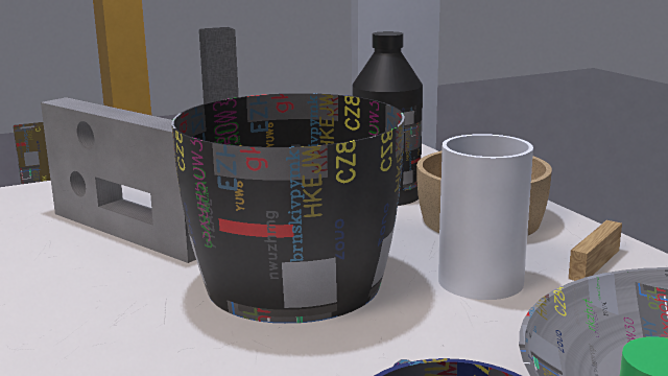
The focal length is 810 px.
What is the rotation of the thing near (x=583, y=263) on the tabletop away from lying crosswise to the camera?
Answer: 53 degrees.
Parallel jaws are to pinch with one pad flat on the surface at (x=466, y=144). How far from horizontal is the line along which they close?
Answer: 0 degrees.
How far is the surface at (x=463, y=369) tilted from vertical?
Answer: 0 degrees.
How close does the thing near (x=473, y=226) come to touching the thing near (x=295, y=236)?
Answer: 2.9cm.
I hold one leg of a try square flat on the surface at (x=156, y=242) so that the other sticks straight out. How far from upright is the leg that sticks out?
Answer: 90 degrees.
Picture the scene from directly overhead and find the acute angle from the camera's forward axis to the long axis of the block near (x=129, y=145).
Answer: 51 degrees.
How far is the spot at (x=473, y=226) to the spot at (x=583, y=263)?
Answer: 10.3cm.
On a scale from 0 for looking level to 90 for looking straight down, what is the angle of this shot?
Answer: 18 degrees.
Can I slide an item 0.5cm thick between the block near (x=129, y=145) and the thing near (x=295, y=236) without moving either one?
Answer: Yes.
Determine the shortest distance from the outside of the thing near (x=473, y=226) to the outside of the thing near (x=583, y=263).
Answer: 3.6cm.
